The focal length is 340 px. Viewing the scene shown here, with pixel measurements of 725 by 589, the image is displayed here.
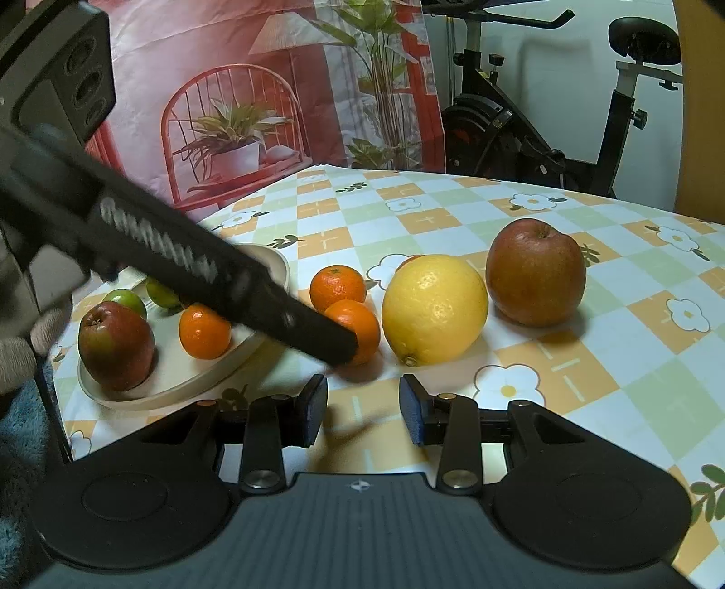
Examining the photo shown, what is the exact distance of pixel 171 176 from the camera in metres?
0.76

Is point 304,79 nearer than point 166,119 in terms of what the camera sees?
No

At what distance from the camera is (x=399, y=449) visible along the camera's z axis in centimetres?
14.0

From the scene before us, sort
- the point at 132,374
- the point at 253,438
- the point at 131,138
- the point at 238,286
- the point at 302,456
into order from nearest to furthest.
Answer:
the point at 253,438 → the point at 238,286 → the point at 302,456 → the point at 132,374 → the point at 131,138

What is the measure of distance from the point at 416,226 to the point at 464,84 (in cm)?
100.7

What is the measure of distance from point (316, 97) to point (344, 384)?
0.92 metres

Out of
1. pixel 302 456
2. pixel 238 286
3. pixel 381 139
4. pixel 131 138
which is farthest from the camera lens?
pixel 381 139

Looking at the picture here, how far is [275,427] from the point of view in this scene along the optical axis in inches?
2.93

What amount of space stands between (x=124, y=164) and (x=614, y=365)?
99.5 centimetres

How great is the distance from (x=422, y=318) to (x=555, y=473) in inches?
4.25

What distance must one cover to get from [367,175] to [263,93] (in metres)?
0.53

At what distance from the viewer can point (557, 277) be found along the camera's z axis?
15.3 cm

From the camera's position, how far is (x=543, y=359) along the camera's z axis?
0.532ft

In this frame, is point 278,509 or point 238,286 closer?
point 278,509

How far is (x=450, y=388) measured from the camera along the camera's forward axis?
162 millimetres

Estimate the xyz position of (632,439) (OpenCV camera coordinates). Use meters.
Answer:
(0.126, 0.065, 0.108)

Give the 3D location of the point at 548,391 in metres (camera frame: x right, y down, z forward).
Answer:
(0.094, 0.046, 0.145)

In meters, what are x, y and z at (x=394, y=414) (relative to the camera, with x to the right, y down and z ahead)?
(0.017, 0.056, 0.157)

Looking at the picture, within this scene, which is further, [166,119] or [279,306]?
[166,119]

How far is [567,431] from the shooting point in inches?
2.54

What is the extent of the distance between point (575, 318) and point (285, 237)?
11.34 inches

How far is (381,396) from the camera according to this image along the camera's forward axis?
0.17 meters

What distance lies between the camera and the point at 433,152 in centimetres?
107.4
